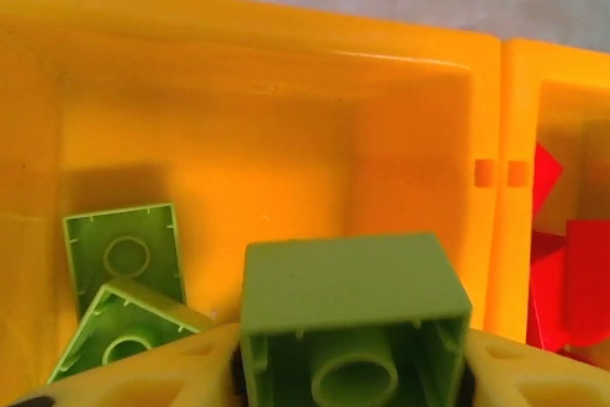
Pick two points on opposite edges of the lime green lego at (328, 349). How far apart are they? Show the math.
Actual span ≈ 3.4 cm
Edge pixels: (242, 349), (465, 349)
Span in pixels = 465 - 242 = 223 px
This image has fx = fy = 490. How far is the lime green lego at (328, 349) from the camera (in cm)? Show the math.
Depth = focal length · actual span / span in pixels = 490 · 3.4 / 223 = 7.5 cm
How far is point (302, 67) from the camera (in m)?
0.124
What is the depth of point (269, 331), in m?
0.069
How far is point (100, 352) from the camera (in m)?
0.129
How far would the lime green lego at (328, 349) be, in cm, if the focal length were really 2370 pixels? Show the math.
Depth = focal length · actual span / span in pixels = 2370 · 3.4 / 223 = 36.1 cm
